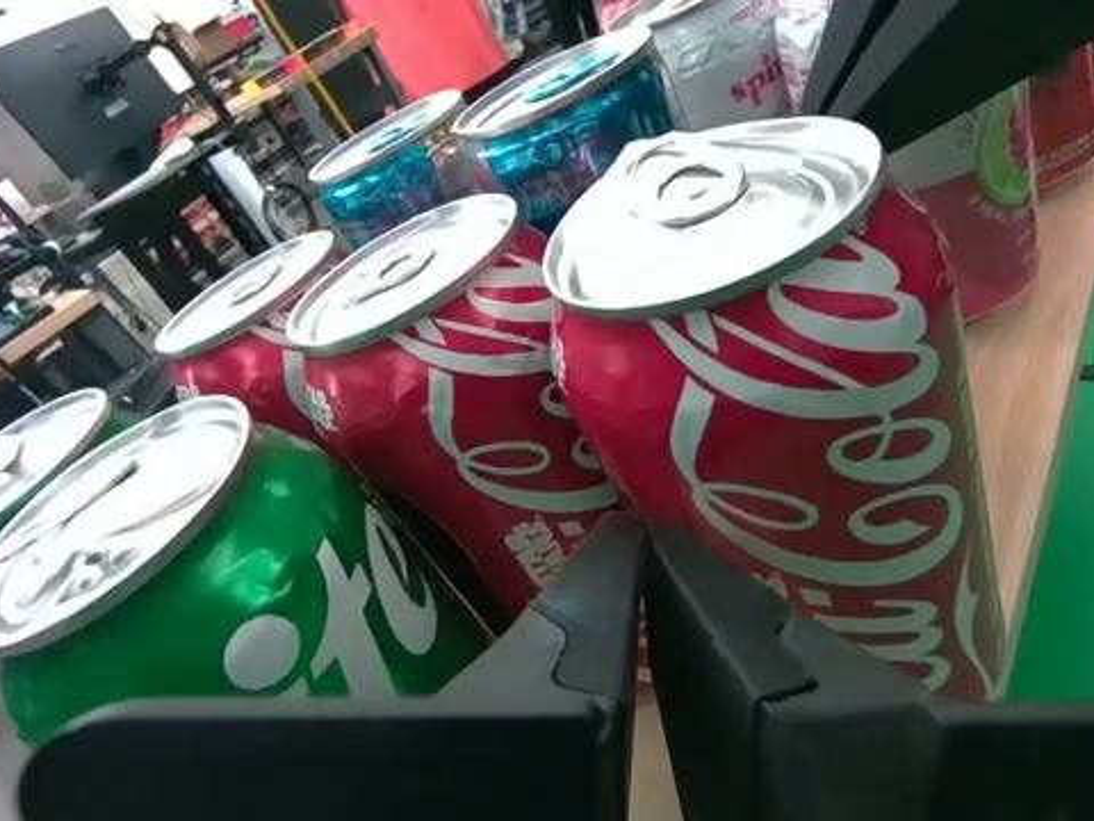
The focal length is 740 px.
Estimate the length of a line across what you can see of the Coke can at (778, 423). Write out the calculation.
Real size: about 5.4 cm
Endpoints: (597, 449), (967, 397)
Apparent size = sqrt((967 - 597)^2 + (449 - 397)^2) = 374 px
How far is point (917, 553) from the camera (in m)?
0.114
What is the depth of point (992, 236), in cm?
22.5
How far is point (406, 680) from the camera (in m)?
0.127
